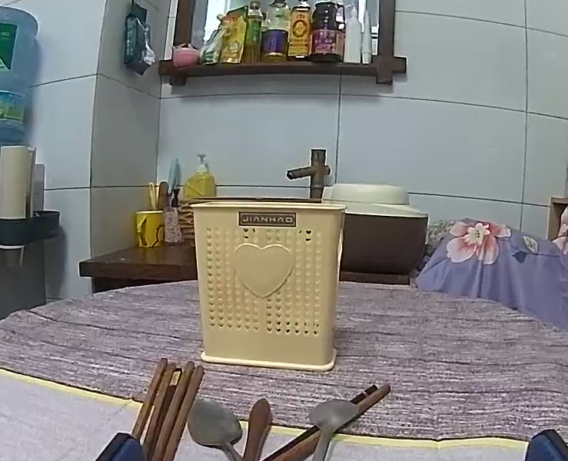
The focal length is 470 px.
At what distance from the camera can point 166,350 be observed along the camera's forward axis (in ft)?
1.577

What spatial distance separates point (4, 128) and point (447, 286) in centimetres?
111.4

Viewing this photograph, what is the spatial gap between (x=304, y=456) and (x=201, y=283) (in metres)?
0.210

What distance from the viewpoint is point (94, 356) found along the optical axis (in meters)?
0.453

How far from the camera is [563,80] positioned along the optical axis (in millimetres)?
1285

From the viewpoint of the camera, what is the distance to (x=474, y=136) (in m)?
1.356

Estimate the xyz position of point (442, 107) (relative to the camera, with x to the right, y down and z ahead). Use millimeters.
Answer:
(474, -391, 1367)

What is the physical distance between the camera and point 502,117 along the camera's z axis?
1336mm

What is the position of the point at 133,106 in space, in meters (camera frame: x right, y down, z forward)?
(-0.452, -0.379, 1.338)

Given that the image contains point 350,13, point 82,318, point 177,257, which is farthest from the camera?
point 350,13

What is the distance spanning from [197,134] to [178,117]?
91 millimetres

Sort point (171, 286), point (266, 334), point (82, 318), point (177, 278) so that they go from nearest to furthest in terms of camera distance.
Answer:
1. point (266, 334)
2. point (82, 318)
3. point (171, 286)
4. point (177, 278)

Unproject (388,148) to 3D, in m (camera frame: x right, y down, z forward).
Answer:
(0.312, -0.254, 1.406)

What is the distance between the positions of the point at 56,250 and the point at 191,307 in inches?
28.22

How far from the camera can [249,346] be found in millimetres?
442

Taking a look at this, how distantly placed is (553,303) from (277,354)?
72.5cm

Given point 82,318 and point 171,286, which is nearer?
point 82,318

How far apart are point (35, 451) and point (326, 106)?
1.310m

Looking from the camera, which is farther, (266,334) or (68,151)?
(68,151)

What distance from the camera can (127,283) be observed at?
1103 millimetres

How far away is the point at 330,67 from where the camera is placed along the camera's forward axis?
1.335 meters

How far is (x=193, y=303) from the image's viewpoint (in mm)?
674
